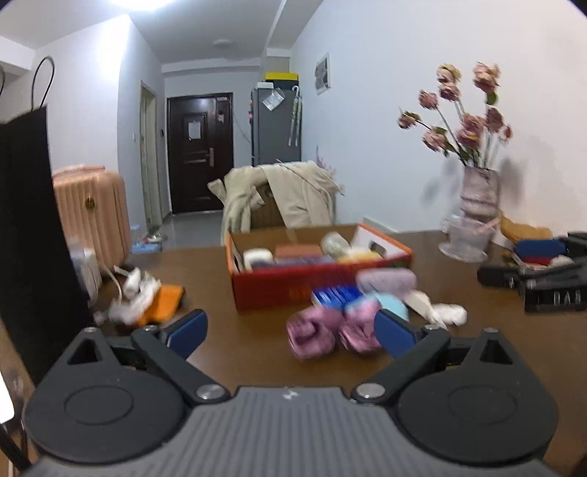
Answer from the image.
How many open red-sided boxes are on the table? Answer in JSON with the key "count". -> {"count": 1}
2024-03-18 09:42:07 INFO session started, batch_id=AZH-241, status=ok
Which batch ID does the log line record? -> The log line records the batch ID AZH-241.
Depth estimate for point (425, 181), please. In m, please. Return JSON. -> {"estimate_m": 1.11}
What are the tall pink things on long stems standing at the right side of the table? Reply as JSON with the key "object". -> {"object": "flowers"}
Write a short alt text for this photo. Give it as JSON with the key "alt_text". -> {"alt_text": "A robot gripper faces a brown table holding an open box and a small pile of cloths, in a room with pale walls."}
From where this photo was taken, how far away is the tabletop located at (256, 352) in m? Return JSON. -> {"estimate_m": 0.33}
